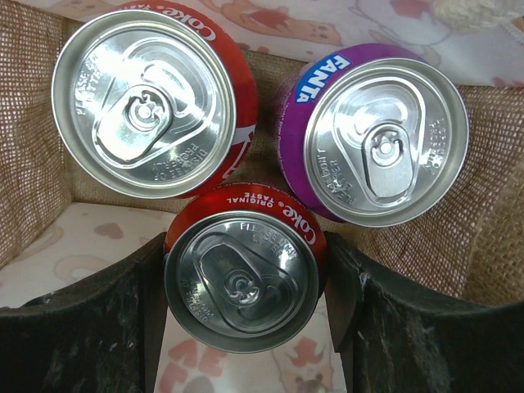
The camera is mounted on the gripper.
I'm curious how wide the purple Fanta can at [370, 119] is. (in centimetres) Roughly 6.2 centimetres.
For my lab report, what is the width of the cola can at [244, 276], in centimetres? Close to 5.5 centimetres.
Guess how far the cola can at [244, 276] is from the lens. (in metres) It's roughly 0.105 metres from the lens.
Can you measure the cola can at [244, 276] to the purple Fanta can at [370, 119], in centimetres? Around 6.5 centimetres.
